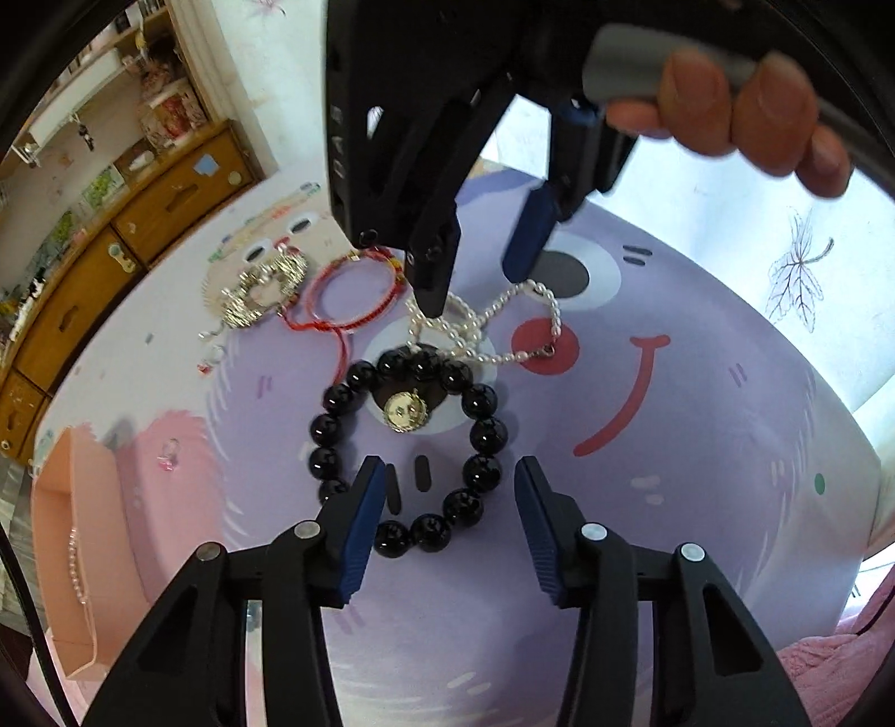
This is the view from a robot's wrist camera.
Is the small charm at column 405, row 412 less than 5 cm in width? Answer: yes
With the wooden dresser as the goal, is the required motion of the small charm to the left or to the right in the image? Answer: left
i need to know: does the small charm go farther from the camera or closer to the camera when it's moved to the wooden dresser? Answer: farther
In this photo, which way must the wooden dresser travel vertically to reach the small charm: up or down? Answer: down
